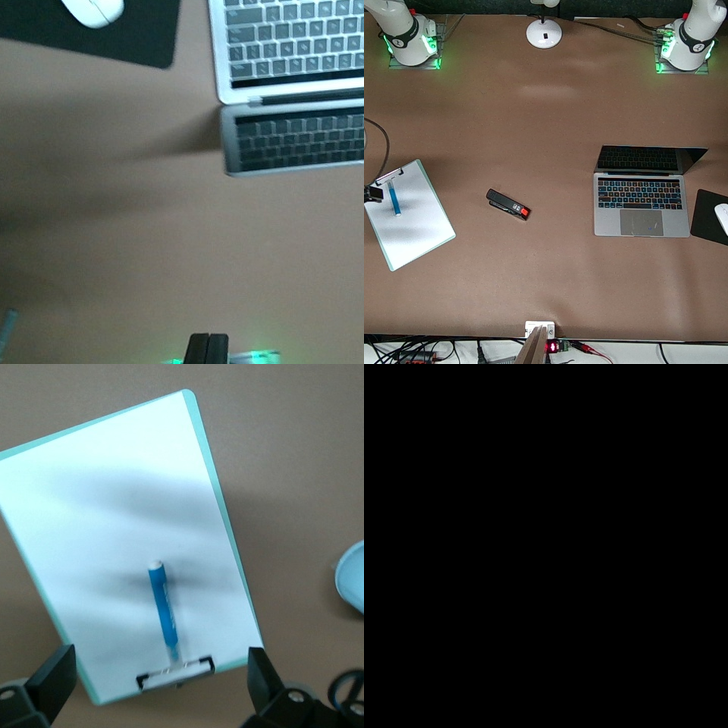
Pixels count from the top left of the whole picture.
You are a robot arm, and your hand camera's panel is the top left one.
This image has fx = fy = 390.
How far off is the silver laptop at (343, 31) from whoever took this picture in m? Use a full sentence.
Judging by eye, the silver laptop at (343, 31) is 0.421 m from the camera.
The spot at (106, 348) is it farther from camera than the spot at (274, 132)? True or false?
true
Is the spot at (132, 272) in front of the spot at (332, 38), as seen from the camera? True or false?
false
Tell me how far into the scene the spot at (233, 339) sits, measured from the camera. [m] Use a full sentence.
The camera is separated from the spot at (233, 339) by 0.608 m.
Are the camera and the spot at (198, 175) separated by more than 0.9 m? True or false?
false
